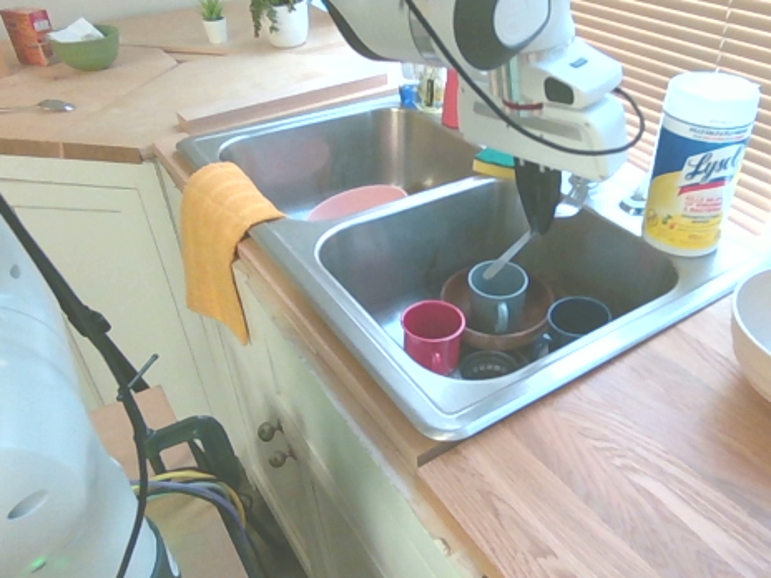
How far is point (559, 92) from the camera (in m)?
0.595
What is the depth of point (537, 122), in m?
0.658
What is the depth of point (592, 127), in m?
0.600
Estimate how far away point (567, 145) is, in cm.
64.3
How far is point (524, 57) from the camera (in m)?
0.596
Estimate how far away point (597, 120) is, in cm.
59.5
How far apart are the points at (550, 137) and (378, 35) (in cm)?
19.7
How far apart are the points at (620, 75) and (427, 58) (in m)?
0.183
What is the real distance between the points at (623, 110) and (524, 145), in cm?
11.2
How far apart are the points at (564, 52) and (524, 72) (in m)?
0.041
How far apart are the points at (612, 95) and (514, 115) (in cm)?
10.7
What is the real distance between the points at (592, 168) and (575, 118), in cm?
5.2
